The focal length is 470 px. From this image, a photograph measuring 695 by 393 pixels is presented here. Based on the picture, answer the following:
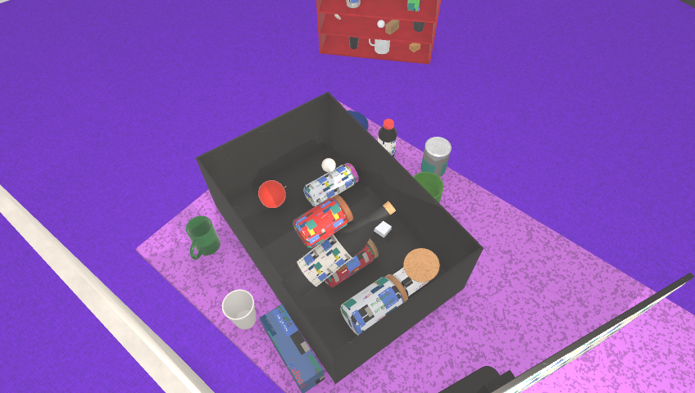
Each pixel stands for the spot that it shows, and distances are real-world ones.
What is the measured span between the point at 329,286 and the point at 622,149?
74.87 inches

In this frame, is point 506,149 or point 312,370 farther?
point 506,149

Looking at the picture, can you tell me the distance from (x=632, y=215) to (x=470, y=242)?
59.13 inches

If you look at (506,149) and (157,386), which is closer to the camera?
(157,386)

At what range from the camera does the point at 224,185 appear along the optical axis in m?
1.310

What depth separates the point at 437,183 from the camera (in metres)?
1.323

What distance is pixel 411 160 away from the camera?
1.452m

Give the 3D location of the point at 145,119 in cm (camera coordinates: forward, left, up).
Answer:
(251.0, 106.9, 40.6)

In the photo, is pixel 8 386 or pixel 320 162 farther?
pixel 8 386

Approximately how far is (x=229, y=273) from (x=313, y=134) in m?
0.464

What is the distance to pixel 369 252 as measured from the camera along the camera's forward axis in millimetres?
1202

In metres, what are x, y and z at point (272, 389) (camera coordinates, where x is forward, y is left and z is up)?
(1.744, 0.276, -0.710)

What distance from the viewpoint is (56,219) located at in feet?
7.102

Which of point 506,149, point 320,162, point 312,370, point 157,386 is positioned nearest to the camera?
point 312,370

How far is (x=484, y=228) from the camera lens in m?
1.314

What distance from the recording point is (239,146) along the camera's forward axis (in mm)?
1239

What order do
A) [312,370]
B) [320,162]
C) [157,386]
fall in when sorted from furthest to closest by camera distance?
[157,386]
[320,162]
[312,370]

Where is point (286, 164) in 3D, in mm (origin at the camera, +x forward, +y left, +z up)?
(1418, 183, 94)

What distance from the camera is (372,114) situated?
2526 mm

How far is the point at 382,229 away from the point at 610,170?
1.577m

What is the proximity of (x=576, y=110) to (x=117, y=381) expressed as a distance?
8.181 feet

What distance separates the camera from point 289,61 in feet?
9.075

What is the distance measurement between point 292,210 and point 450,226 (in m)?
0.467
